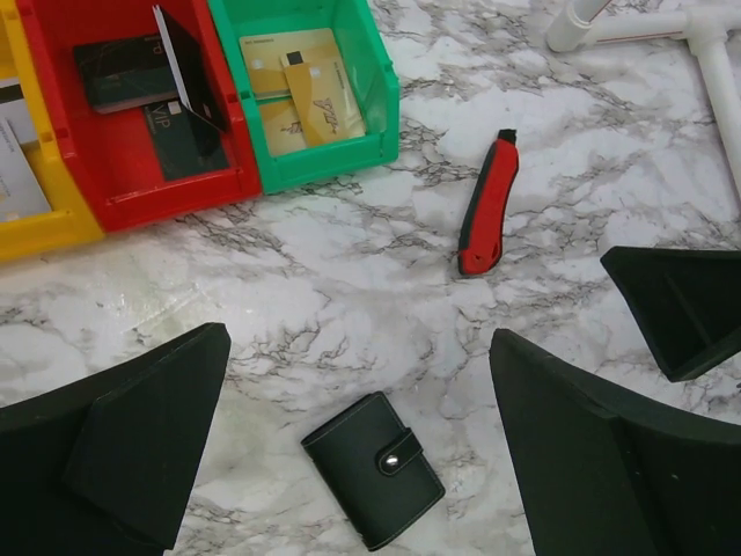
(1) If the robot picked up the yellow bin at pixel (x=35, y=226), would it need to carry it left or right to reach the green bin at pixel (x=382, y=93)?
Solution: right
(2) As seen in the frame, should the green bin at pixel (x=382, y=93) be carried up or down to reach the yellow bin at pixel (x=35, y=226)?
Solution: down
